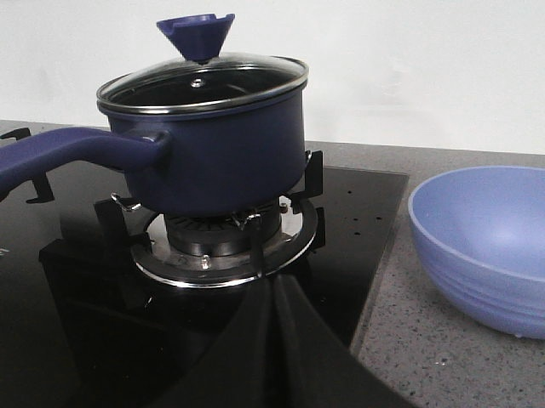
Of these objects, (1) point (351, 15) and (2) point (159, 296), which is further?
(1) point (351, 15)

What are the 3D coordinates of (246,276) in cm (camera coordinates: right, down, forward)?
(-2.3, 6.5, 33.3)

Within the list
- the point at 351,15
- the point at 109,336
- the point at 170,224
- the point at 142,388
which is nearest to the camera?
the point at 142,388

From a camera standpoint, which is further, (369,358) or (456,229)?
(456,229)

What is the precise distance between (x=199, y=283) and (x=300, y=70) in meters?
0.187

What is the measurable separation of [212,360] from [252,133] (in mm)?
231

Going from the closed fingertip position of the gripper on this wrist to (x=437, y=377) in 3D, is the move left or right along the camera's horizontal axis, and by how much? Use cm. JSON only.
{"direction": "right", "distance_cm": 9.5}

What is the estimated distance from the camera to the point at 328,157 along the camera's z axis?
56.8cm

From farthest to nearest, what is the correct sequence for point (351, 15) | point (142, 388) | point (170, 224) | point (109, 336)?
point (351, 15) > point (170, 224) > point (109, 336) > point (142, 388)

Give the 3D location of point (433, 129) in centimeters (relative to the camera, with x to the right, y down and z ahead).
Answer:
(21.4, -8.9, 57.0)

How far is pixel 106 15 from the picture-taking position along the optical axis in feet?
2.237

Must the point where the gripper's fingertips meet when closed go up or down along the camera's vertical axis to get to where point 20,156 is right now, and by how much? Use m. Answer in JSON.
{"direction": "up", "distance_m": 0.049}

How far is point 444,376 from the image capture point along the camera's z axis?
9.80 inches

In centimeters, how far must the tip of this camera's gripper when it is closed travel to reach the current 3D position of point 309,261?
23.7

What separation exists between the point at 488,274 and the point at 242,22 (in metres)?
0.508

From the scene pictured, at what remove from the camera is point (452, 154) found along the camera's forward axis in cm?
53.7

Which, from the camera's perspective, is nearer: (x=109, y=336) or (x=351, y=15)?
(x=109, y=336)

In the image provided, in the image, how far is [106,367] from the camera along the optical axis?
273 mm

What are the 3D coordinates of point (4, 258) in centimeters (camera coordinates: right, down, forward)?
(-26.1, 6.1, 40.5)

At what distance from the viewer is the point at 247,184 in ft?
1.010

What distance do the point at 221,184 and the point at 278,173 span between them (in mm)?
46

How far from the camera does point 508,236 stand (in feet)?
1.085

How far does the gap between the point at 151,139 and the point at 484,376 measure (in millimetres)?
250

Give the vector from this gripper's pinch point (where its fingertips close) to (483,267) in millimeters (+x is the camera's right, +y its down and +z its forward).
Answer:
(107, 6, 100)

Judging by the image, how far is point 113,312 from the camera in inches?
12.59

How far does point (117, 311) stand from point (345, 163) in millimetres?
335

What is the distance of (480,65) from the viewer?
0.516 metres
